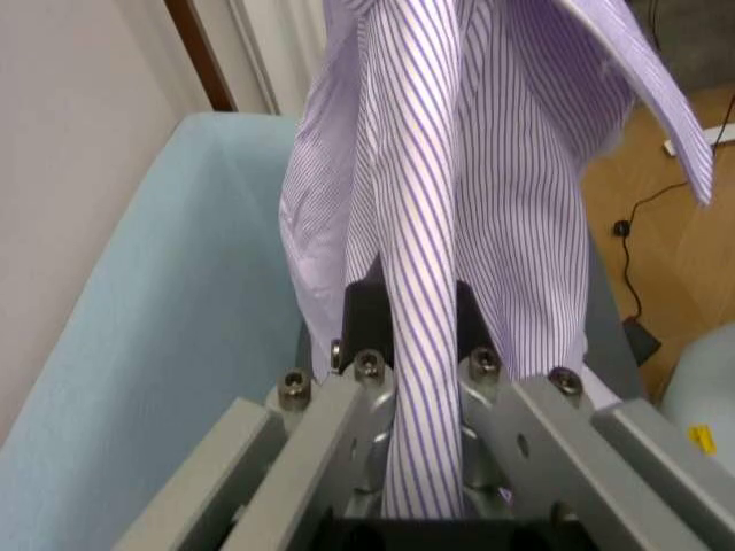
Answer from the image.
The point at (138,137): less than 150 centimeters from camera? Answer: yes
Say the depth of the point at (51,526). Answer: 32.4 centimeters
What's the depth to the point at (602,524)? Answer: 6.1 centimeters
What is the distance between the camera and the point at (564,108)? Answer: 16.3 centimeters
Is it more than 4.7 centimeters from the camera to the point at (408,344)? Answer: yes
